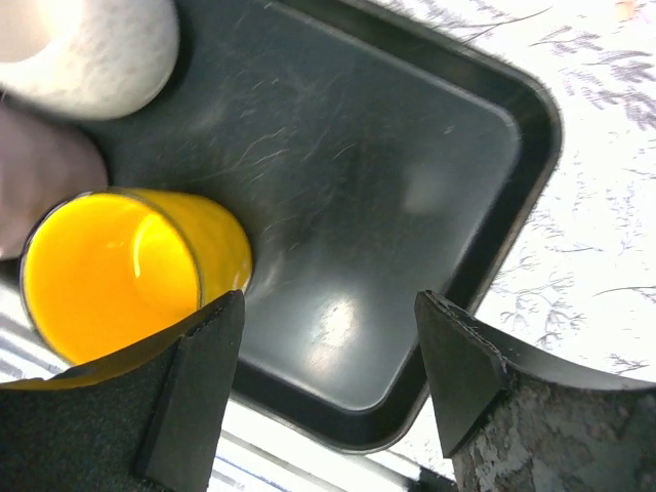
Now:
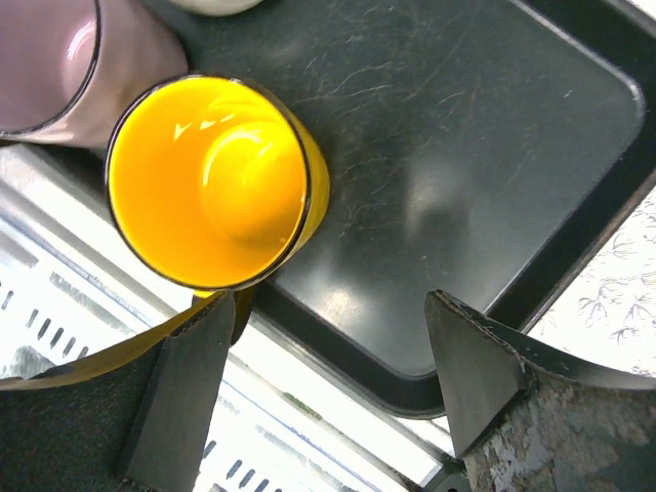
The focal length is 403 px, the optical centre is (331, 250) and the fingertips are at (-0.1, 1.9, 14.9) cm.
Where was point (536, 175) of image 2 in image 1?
[436, 208]
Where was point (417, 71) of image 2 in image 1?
[309, 132]
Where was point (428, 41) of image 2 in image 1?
[314, 104]
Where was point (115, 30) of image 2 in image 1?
[11, 163]
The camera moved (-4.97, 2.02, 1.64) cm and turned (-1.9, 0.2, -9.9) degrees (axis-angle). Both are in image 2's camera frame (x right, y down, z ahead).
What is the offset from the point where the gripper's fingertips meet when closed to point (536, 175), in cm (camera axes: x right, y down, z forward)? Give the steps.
Same point in image 1: (436, 208)
Lens distortion: small
With the camera's turn undone = (436, 208) rotated by (1.9, -0.2, 9.9) degrees = (442, 213)
Disparity in x = 442 - 536 = -94 px
Pixels from centre = 442 - 331 = 111 px
Depth = (focal length · move right - pixels from centre · move ahead) / disparity = (403 · (-4.97) - 111 · 1.64) / (-94) = (-2002.91 - 182.04) / (-94) = -2184.95 / (-94) = 23.2 cm
Right of the camera = (x - centre x) · depth / focal length = (536 - 331) · 23.2 / 403 = 11.8 cm
Down from the camera = (y - centre y) · depth / focal length = (175 - 250) · 23.2 / 403 = -4.3 cm
From the fingertips = (right, down, depth) - fingertips = (11.8, -4.3, 23.2) - (-0.1, 1.9, 14.9) = (11.9, -6.2, 8.3) cm
Between the fingers? no
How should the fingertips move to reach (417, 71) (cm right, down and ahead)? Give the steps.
Same point in image 1: (309, 132)
Lens distortion: small
With the camera's turn undone = (309, 132) rotated by (1.9, -0.2, 9.9) degrees = (329, 115)
Disparity in x = 329 - 417 = -88 px
Pixels from centre = 329 - 331 = -2 px
Depth = (focal length · move right - pixels from centre · move ahead) / disparity = (403 · (-4.97) - (-2) · 1.64) / (-88) = (-2002.91 - (-3.28)) / (-88) = -1999.63 / (-88) = 22.7 cm
Right of the camera = (x - centre x) · depth / focal length = (417 - 331) · 22.7 / 403 = 4.8 cm
Down from the camera = (y - centre y) · depth / focal length = (71 - 250) · 22.7 / 403 = -10.1 cm
From the fingertips = (right, down, depth) - fingertips = (4.8, -10.1, 22.7) - (-0.1, 1.9, 14.9) = (4.9, -12.0, 7.8) cm
Between the fingers? no
